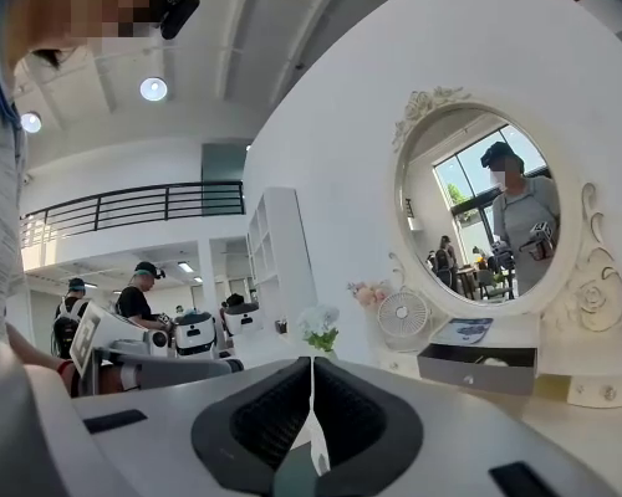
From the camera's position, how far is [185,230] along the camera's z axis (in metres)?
3.27

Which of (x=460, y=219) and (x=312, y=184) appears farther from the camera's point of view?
(x=312, y=184)

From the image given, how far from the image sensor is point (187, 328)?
81.26 inches

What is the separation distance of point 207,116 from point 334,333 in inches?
221.15

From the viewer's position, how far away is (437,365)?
29.9 cm

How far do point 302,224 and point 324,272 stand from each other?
1.411 feet

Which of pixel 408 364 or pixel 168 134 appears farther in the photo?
pixel 168 134

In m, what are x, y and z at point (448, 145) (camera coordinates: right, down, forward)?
(0.425, -0.330, 0.477)

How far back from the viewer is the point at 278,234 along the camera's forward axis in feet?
4.40

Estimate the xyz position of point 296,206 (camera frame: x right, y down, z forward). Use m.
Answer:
(-0.112, -0.328, 1.461)

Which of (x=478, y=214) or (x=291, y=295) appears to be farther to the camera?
(x=291, y=295)

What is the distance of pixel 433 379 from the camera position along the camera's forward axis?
0.994ft

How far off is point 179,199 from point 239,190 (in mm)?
1306

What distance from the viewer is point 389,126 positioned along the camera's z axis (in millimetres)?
634

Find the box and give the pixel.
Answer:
(485,362)

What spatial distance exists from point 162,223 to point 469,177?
14.435 feet

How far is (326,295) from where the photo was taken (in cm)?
119.0

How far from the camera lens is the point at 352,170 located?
0.88 m
